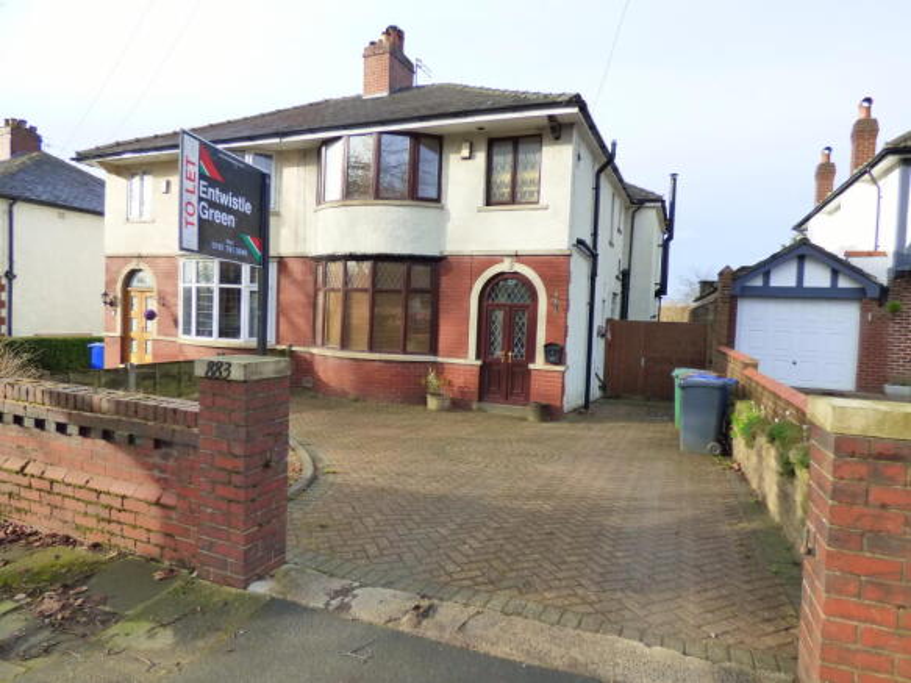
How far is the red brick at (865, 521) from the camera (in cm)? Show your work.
Edges: (830, 517), (910, 521)
Physical size ~ 30.2 cm
Size in pixels = sqrt((910 - 830)**2 + (521 - 517)**2) = 80 px
Focal length ~ 530 px
Distance from the camera = focal length * physical size / size in pixels = 530 * 30.2 / 80 = 200.1 cm
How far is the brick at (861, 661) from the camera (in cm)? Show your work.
Edges: (822, 660), (900, 660)
Physical size ~ 29.5 cm
Size in pixels = 900 - 822 = 78 px
Distance from the camera = focal length * physical size / size in pixels = 530 * 29.5 / 78 = 200.4 cm
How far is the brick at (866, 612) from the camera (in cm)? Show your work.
Edges: (825, 605), (906, 612)
Physical size ~ 30.4 cm
Size in pixels = sqrt((906 - 825)**2 + (612 - 605)**2) = 81 px
Distance from the camera = focal length * physical size / size in pixels = 530 * 30.4 / 81 = 198.9 cm
